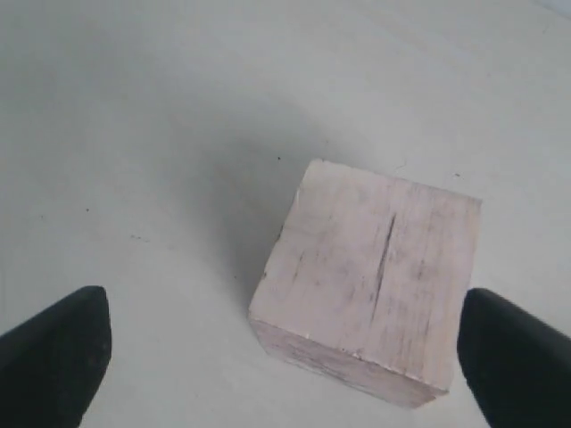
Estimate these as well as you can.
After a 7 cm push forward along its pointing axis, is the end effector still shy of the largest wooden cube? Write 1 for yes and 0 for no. 0
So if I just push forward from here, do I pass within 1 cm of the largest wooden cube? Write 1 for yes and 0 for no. 0
